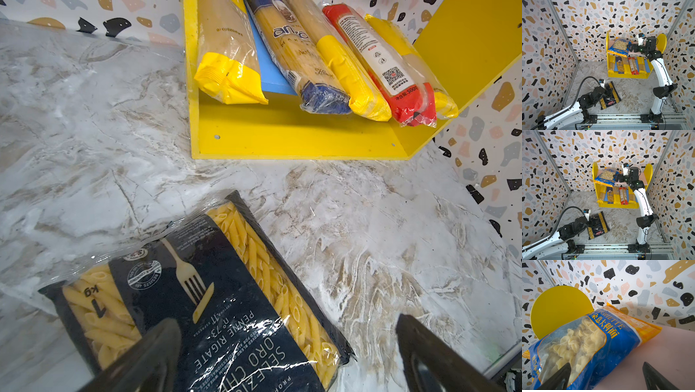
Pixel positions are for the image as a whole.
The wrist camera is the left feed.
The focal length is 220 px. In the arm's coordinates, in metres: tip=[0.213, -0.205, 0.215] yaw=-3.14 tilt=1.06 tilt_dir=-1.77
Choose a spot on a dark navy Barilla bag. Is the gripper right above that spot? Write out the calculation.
Dark navy Barilla bag: at (217, 306)
Where the gripper would land: (235, 347)
Gap right in the picture ≈ -0.022 m
Gap up in the picture ≈ 0.034 m
Picture right, in the arm's axes = (cos(yaw), sin(yaw)) = (cos(-3.14), sin(-3.14)) = (-1.000, -0.002)
Picture up, in the arm's axes = (-sin(yaw), cos(yaw)) = (0.002, -1.000)
Move = gap right × picture right + gap up × picture up = -0.022 × (-1.000, -0.002) + 0.034 × (0.002, -1.000) = (0.022, -0.034) m
New position = tip + move = (0.213, -0.205) + (0.022, -0.034) = (0.235, -0.239) m
Length of the move = √(0.022² + (-0.034)²) = 0.040 m
Lined up (within 0.02 m)? 0.040 ≥ 0.02, so no
